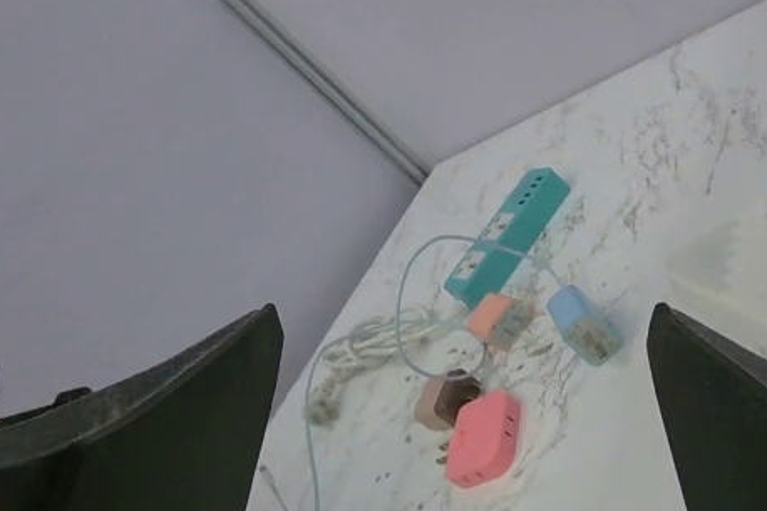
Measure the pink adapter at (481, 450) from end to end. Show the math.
Actual size ≈ 6.6 cm
Opposite edges: (477, 484), (489, 393)
Size in pixels = √((489 − 477)² + (484 − 393)²) = 92 px
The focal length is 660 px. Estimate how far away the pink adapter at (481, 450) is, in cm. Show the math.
Depth = focal length × actual size ÷ size in pixels = 660 × 6.6 ÷ 92 = 47.3 cm
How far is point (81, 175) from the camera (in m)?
0.812
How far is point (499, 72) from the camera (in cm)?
86.9
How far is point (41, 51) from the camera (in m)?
0.811
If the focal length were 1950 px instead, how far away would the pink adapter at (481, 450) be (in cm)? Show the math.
Depth = focal length × actual size ÷ size in pixels = 1950 × 6.6 ÷ 92 = 139.9 cm
